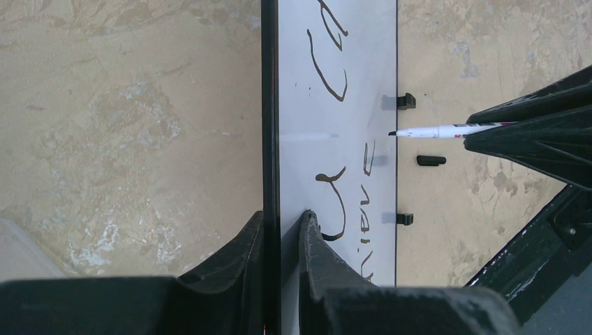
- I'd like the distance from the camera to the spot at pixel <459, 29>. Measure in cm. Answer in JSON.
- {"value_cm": 42.2}
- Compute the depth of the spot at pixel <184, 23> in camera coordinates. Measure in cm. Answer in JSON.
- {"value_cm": 33.8}
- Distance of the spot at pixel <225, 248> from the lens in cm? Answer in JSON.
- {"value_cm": 9.7}
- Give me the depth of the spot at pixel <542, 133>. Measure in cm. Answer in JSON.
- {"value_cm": 16.9}
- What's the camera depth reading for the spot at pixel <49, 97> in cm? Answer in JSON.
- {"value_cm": 31.0}
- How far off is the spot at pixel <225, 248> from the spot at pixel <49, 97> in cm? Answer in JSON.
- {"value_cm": 33.5}
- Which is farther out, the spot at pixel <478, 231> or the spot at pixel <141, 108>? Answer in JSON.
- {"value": "spot at pixel <478, 231>"}
